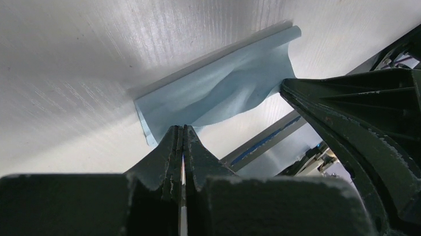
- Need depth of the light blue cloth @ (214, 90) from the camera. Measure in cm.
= 18.7
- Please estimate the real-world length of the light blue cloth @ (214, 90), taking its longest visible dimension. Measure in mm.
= 131
